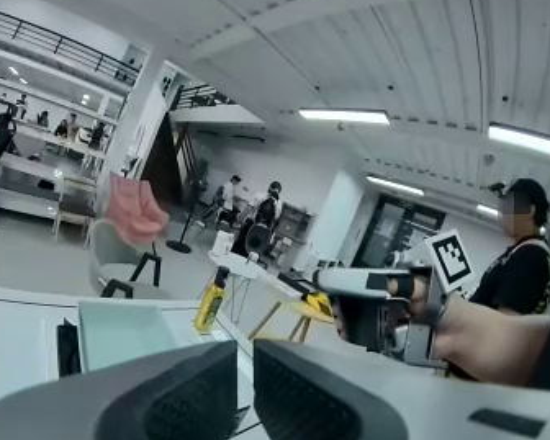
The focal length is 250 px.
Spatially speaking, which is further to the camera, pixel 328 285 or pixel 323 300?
pixel 323 300

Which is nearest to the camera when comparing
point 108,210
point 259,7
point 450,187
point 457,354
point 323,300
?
point 457,354

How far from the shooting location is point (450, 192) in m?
4.19

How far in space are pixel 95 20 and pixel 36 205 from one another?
242.6 centimetres

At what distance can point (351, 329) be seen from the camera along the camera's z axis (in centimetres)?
30.5

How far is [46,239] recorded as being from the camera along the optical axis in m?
1.86

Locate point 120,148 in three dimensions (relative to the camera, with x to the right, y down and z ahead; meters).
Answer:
(-1.980, -0.955, 2.761)

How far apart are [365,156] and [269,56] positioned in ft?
9.54

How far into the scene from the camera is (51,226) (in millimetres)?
2147

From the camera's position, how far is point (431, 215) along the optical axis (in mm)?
4802

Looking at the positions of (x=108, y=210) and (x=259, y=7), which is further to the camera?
(x=108, y=210)

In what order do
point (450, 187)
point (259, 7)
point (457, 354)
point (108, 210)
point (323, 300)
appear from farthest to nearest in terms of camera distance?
point (450, 187), point (108, 210), point (259, 7), point (323, 300), point (457, 354)

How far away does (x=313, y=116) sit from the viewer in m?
3.08

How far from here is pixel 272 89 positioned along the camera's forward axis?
3657mm

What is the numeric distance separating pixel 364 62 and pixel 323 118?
86.0 cm

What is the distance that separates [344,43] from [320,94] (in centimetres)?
115.3

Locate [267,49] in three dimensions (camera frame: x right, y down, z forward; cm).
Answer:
(-4.2, -204.6, 264.5)

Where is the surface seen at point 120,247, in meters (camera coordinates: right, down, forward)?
(-0.888, 0.161, 1.253)

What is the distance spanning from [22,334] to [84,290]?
163.4 centimetres

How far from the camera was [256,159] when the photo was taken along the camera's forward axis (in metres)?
5.30

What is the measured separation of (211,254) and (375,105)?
2805 millimetres

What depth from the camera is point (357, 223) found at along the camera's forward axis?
527.0 centimetres

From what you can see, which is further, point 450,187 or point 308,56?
point 450,187
